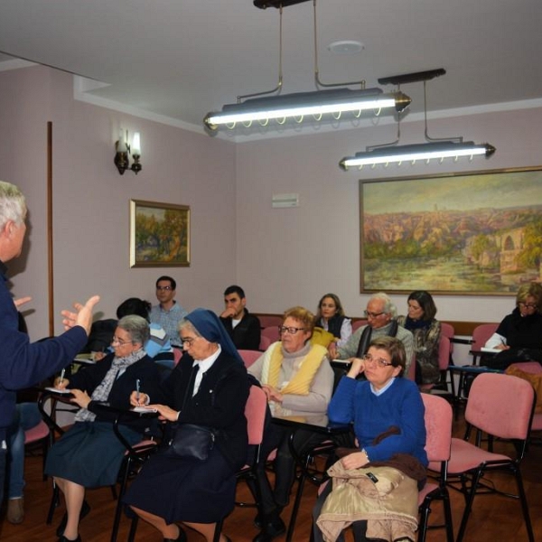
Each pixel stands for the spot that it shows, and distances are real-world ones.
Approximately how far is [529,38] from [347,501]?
4.01 m

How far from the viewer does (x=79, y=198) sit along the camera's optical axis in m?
6.37

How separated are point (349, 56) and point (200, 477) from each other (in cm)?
376

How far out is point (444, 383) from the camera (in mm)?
6223

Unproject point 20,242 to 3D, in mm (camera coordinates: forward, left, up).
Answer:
(2125, 839, 95)

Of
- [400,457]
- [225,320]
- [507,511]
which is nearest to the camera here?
[400,457]

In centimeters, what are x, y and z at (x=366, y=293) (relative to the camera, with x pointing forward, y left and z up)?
(788, -118, -27)

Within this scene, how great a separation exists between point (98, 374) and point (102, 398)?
0.69 feet

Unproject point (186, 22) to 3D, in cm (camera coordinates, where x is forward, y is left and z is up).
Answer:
(461, 61, 181)

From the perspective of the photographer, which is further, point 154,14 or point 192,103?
point 192,103

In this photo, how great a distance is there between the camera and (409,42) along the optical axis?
199 inches

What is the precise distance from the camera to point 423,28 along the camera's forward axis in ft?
15.6

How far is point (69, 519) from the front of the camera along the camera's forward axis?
11.7ft

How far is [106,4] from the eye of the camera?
4.30m

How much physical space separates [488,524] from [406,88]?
4.24m

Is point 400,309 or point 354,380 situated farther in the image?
point 400,309

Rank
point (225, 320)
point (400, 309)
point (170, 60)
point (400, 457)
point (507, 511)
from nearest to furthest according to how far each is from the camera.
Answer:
point (400, 457)
point (507, 511)
point (170, 60)
point (225, 320)
point (400, 309)

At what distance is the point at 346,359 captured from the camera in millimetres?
5441

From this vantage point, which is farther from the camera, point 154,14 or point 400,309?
point 400,309

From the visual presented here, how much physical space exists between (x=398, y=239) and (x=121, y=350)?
4585 millimetres

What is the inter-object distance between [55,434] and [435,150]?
4.50 metres

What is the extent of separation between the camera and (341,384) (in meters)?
3.44

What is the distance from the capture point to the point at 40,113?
6039 mm
